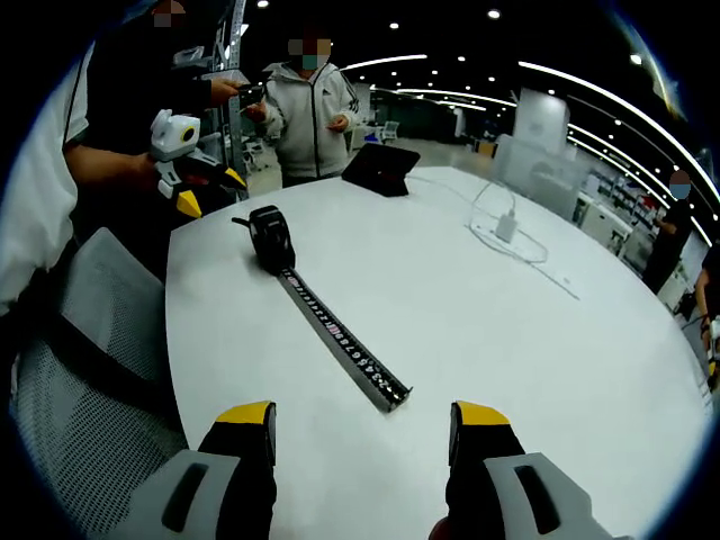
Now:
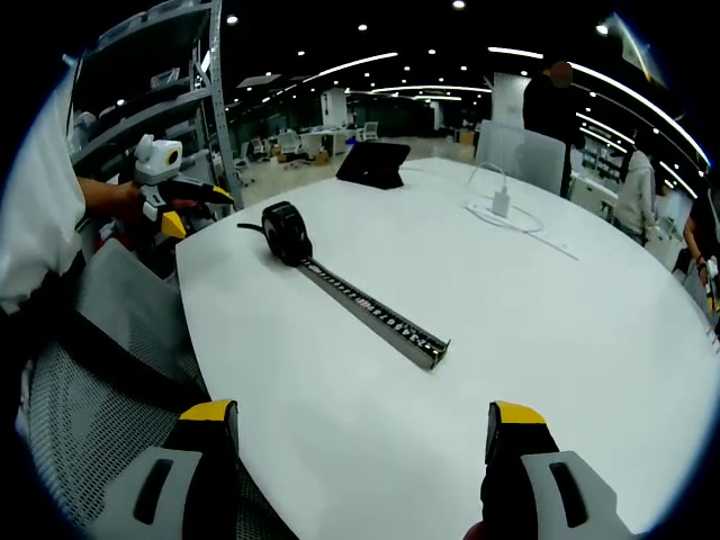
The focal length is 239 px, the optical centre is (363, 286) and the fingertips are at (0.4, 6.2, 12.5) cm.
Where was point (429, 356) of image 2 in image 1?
[387, 400]
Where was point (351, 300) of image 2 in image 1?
[322, 324]
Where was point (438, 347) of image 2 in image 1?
[399, 391]
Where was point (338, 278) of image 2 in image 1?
[313, 296]
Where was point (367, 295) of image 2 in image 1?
[338, 320]
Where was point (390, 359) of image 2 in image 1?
[350, 393]
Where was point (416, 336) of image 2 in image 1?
[379, 376]
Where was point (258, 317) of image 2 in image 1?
[230, 327]
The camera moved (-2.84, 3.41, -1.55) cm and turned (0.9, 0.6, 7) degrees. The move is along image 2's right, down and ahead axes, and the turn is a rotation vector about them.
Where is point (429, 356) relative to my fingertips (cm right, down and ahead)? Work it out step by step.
Same point in image 1: (387, 400)
Lens distortion: too large to triangulate
Estimated depth ≈ 20.2 cm
Right of the camera ≈ 5.9 cm
Down from the camera ≈ 6.3 cm
Offset = (right, down, depth) − fingertips = (5.9, 6.3, 20.2) − (0.4, 6.2, 12.5) = (5.5, 0.1, 7.7) cm
Between the fingers? no
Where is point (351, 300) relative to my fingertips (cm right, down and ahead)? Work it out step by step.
Same point in image 1: (322, 324)
Lens distortion: small
With the camera's turn undone = (322, 324) rotated by (-0.9, -0.6, -7) degrees = (325, 333)
Disparity in y = 333 − 300 = 33 px
Pixels from centre = 333 − 286 = 47 px
Depth = (focal length × move down − pixels from centre × move ahead) ÷ disparity = (239 × 3.41 − 47 × (-1.55)) ÷ 33 = (814.99 − (-72.85)) ÷ 33 = 887.84 ÷ 33 = 26.9 cm
Right of the camera = (x − centre x) × depth ÷ focal length = (351 − 363) × 26.9 ÷ 239 = -1.4 cm
Down from the camera = (y − centre y) × depth ÷ focal length = (300 − 286) × 26.9 ÷ 239 = 1.6 cm
Offset = (right, down, depth) − fingertips = (-1.4, 1.6, 26.9) − (0.4, 6.2, 12.5) = (-1.8, -4.6, 14.4) cm
Between the fingers? no
